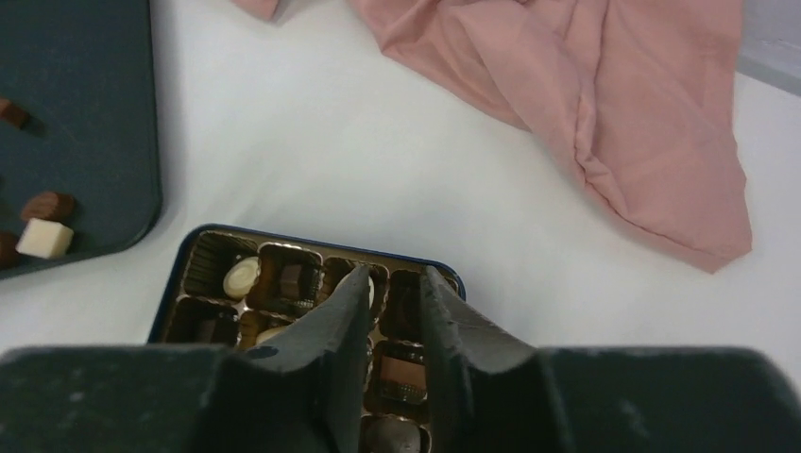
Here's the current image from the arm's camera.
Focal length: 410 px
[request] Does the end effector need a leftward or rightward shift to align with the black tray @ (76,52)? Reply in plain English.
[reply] With the gripper as reference, the black tray @ (76,52) sits to the left.
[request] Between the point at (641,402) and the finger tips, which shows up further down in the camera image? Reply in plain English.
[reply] The point at (641,402) is further down in the camera image.
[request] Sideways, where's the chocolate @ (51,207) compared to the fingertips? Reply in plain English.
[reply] Lining my fingers up with the chocolate @ (51,207) takes a sideways move of 0.272m left.
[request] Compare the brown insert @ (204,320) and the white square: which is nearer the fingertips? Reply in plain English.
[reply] The hand is nearer to either the brown insert @ (204,320) or the white square, and that one is the brown insert.
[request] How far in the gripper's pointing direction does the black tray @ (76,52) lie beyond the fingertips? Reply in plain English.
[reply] Along the tool axis, the black tray @ (76,52) sits beyond the tool tip by 0.287m.
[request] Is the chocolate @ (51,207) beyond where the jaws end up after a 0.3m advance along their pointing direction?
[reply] nope
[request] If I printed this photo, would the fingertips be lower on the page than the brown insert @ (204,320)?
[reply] Nope.
